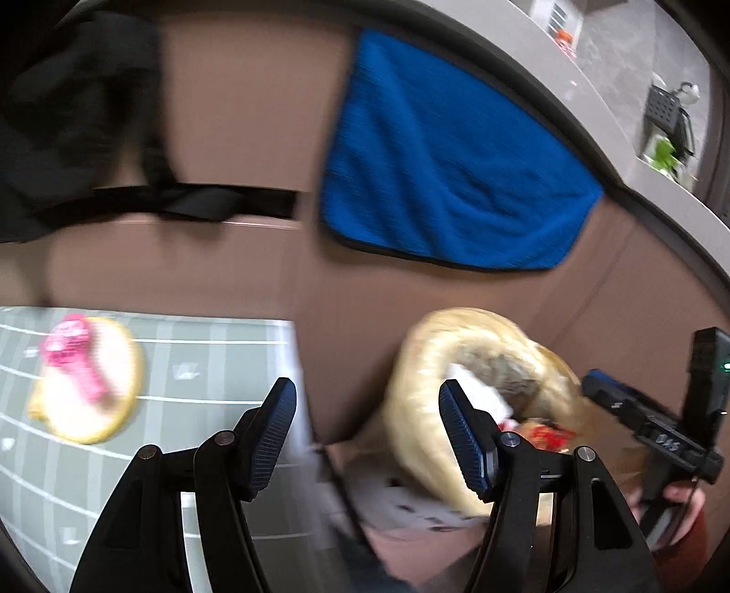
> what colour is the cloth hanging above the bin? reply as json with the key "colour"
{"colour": "blue"}
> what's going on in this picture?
a wide, slightly blurry view from a gripper camera shows a grey-green table surface with a pink item on a round pad, next to a bin with a liner and some rubbish in it, with cloths hanging behind.
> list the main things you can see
blue cloth, lined bin, grid mat, pink item on a round pad, black fabric, gripper, someone's hand
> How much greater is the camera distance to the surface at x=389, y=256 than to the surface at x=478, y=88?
approx. 10.0 centimetres
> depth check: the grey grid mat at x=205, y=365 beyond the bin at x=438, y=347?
no
